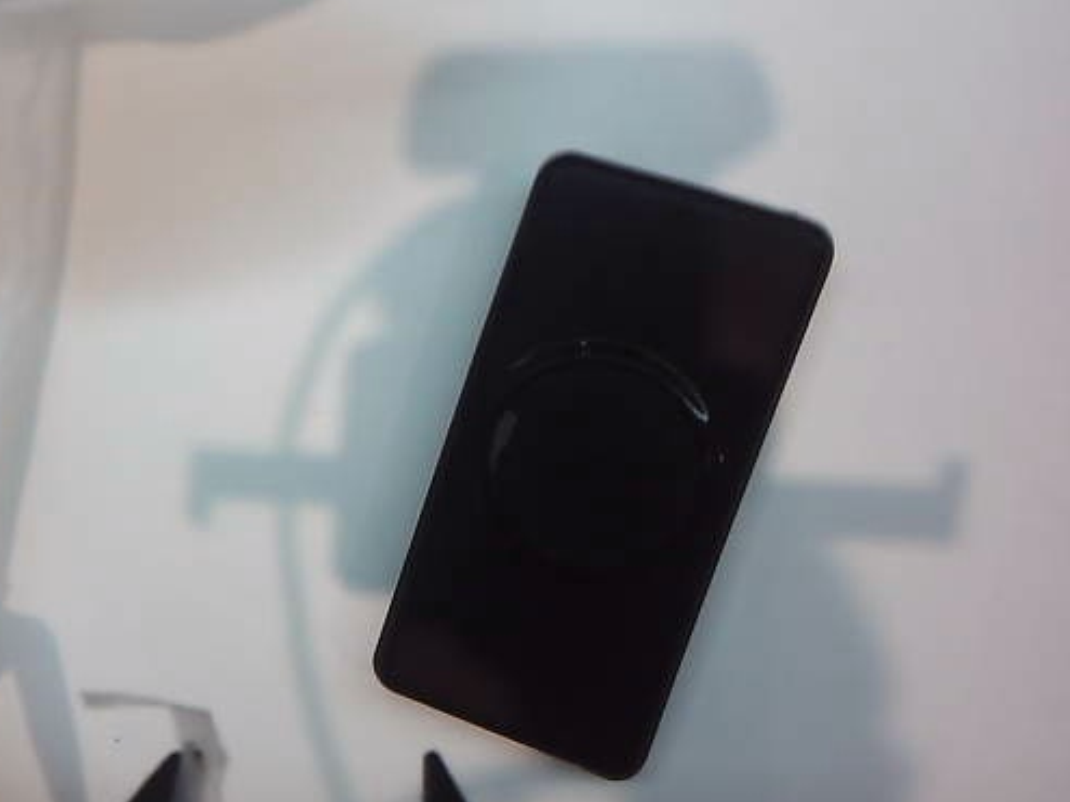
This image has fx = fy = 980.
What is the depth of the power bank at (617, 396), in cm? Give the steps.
Actual size ~ 14.2 cm
Edge pixels: (494, 734), (695, 186)
Apparent size = sqrt((695 - 494)**2 + (734 - 186)**2) = 584 px
Distance = focal length * actual size / apparent size = 980 * 14.2 / 584 = 23.8 cm
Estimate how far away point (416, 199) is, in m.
0.258
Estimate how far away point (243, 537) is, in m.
0.270
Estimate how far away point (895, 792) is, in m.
0.244
